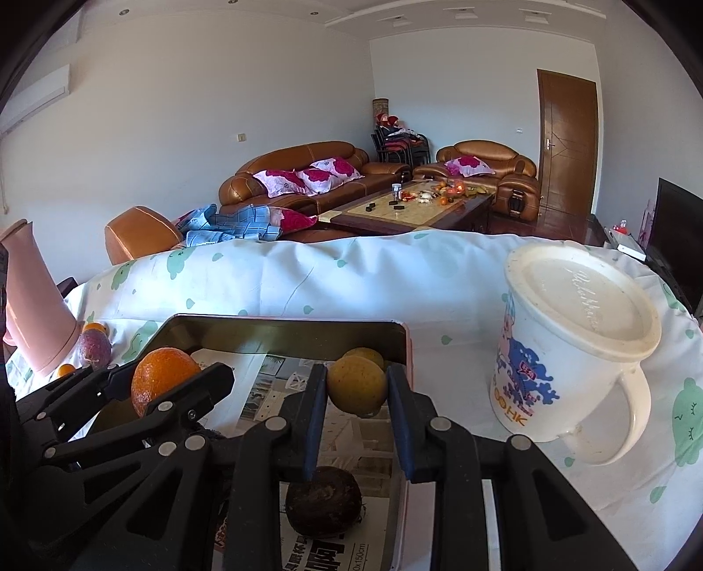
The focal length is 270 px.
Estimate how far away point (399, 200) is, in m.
1.689
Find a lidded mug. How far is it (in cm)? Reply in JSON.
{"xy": [571, 351], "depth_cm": 8.2}
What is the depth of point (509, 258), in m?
0.124
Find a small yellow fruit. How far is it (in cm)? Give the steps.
Location: (357, 385)
Edges: (357, 355), (357, 416)
Size in pixels = 416 - 355 = 61 px
Real size ≈ 2.6 cm
Distance = focal length * real size / size in pixels = 270 * 2.6 / 61 = 11.5 cm
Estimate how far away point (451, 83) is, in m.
2.762
